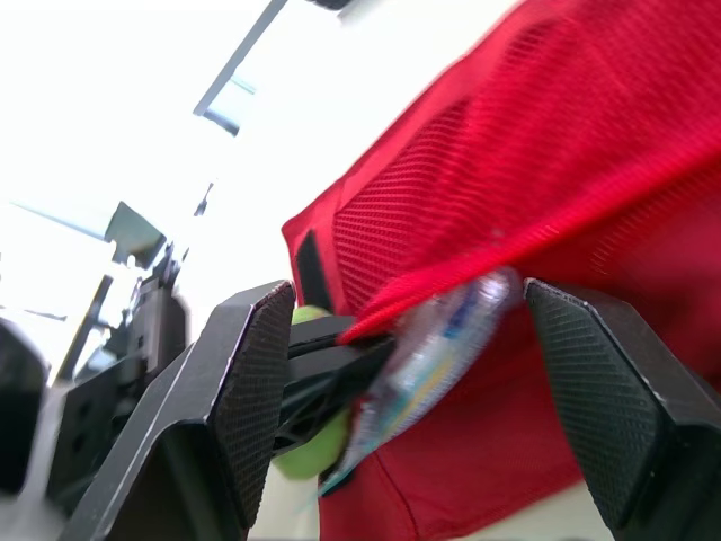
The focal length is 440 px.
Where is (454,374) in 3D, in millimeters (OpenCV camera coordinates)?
(26, 29, 123)

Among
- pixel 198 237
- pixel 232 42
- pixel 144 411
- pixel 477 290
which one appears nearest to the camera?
pixel 144 411

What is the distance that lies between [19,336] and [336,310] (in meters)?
0.110

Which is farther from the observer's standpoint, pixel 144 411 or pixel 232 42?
pixel 232 42

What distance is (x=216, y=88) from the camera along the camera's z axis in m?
1.060

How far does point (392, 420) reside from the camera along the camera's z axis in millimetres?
136

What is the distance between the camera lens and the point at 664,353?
2.57 inches

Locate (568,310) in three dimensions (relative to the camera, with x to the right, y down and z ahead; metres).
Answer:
(0.038, 0.007, 0.079)

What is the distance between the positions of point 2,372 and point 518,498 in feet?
0.453

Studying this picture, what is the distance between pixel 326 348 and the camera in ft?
0.436

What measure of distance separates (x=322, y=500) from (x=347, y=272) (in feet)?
0.302

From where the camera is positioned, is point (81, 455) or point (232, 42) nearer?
point (81, 455)

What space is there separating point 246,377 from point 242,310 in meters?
0.013

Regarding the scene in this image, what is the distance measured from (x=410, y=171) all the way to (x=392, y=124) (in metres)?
0.054

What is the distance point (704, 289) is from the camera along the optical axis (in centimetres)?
8.2

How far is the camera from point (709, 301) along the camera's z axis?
0.082m

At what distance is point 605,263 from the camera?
0.310ft

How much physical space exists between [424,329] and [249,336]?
0.069 m

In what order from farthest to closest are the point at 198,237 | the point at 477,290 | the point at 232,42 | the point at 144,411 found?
the point at 232,42 > the point at 198,237 > the point at 477,290 > the point at 144,411

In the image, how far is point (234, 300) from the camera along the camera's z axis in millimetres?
83

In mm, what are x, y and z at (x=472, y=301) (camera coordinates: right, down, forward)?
(29, 8, 113)

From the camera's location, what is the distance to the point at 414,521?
0.130 m

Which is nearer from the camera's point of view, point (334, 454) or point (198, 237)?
point (334, 454)
